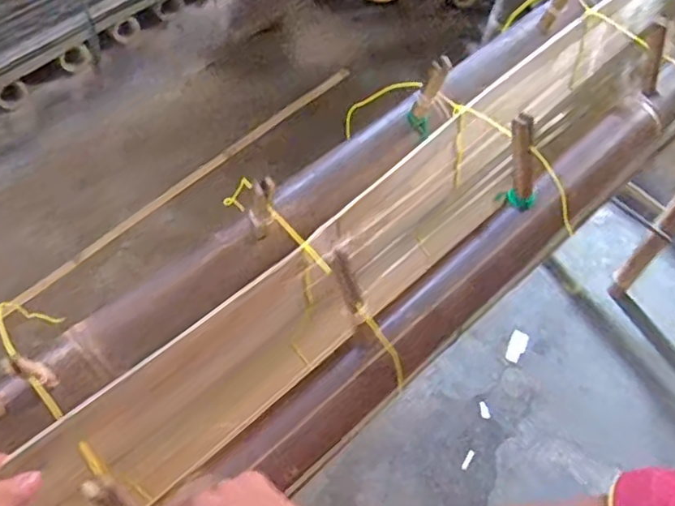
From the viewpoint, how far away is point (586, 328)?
139.5 centimetres

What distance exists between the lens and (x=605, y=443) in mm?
1275

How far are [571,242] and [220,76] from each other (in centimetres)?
105.7

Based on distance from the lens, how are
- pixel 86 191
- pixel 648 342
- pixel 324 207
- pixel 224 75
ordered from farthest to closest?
1. pixel 224 75
2. pixel 86 191
3. pixel 648 342
4. pixel 324 207

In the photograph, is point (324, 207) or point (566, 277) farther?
point (566, 277)

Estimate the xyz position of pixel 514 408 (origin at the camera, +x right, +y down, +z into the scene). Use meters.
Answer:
(0.379, 0.332, 1.306)

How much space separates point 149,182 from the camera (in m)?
1.70

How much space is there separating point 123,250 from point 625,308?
1180mm

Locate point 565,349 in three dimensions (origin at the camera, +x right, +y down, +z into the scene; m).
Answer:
(0.514, 0.217, 1.381)

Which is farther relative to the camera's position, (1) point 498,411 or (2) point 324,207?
(1) point 498,411

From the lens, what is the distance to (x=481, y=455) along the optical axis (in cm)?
125.4

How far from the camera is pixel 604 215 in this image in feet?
5.30

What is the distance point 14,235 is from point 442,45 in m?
1.38

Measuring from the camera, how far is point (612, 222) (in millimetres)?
1610

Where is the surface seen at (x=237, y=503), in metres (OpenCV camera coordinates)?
(-0.053, 0.134, 0.326)

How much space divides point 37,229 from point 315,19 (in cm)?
100.1

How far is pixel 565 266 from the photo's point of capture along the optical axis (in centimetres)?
146.0

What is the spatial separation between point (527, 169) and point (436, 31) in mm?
1597

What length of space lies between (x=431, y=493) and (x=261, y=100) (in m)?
1.22

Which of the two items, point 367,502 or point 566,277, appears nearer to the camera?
point 367,502

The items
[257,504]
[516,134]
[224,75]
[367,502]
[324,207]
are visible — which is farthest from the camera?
[224,75]

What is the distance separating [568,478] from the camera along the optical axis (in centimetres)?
123.7

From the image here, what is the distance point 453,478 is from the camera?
48.62 inches
